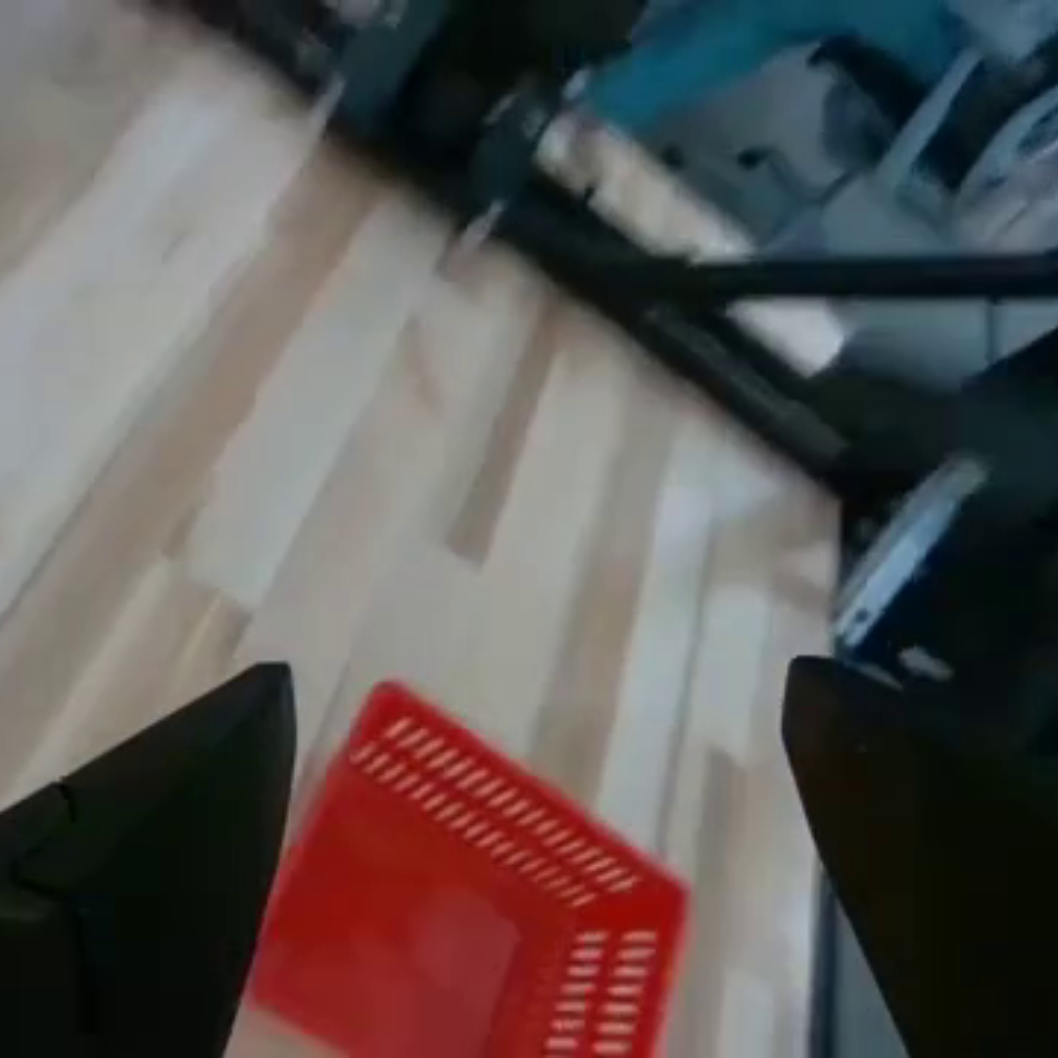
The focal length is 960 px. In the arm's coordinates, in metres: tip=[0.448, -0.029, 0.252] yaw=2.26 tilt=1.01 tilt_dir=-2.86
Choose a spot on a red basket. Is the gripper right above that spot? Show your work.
Red basket: at (459, 912)
Going straight down, the gripper lands at: (51, 960)
Error right in the picture ~ 0.148 m
Error up in the picture ~ 0.027 m
Picture right, in the arm's axes = (cos(yaw), sin(yaw)) = (cos(2.26), sin(2.26)) = (-0.636, 0.772)
Picture up, in the arm's axes = (-sin(yaw), cos(yaw)) = (-0.772, -0.636)
Move = error right * picture right + error up * picture up = 0.148 * (-0.636, 0.772) + 0.027 * (-0.772, -0.636) = (-0.115, 0.097) m
New position = tip + move = (0.448, -0.029) + (-0.115, 0.097) = (0.333, 0.068) m
Length of the move = sqrt((-0.115)**2 + 0.097**2) = 0.150 m
Lined up (within 0.02 m)? 0.150 >= 0.02, so no
